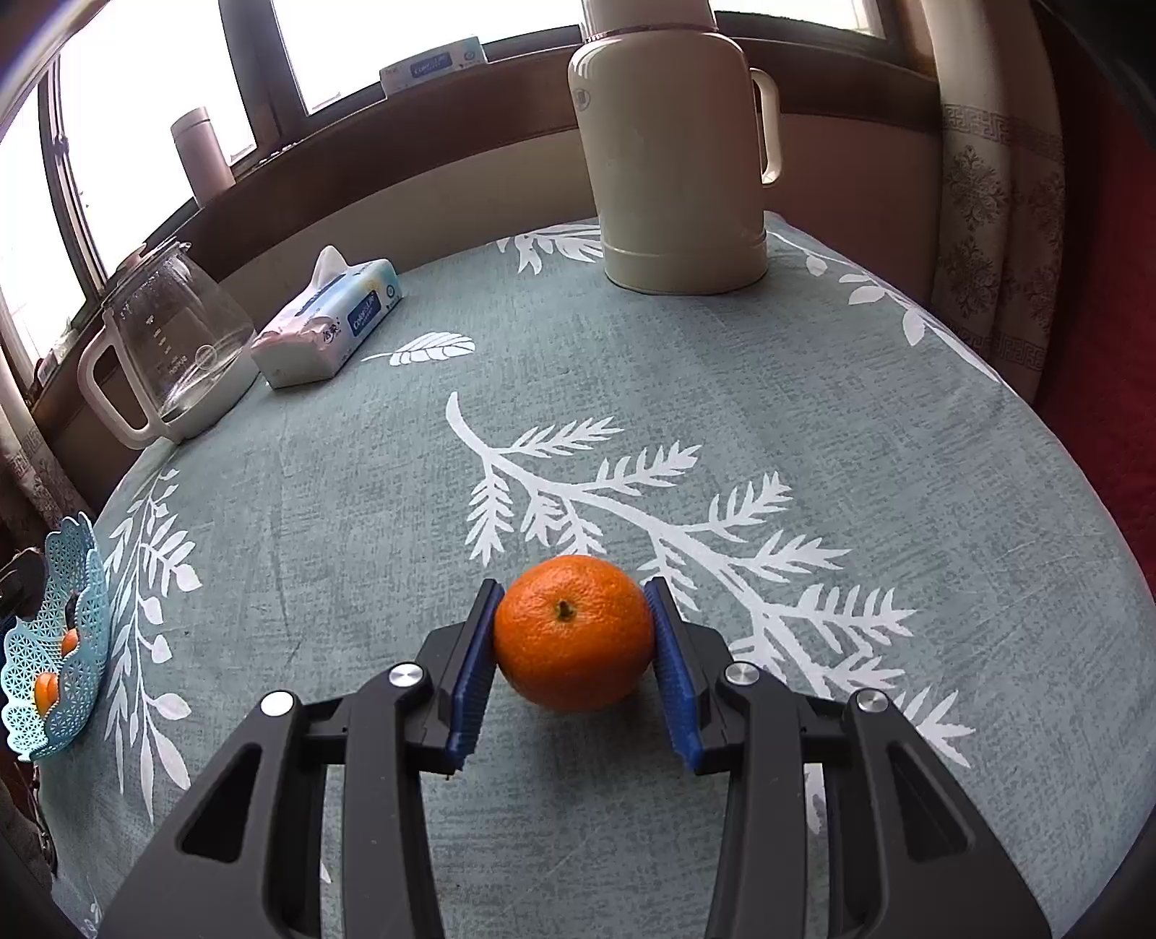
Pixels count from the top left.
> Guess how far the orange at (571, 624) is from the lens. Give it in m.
Looks like 0.092 meters.
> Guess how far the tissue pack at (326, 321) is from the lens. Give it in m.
Looks like 0.289 meters.
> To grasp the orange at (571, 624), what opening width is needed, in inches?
1.4 inches or so.
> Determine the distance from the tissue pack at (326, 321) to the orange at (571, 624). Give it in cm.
Somewhere around 31.2 centimeters.
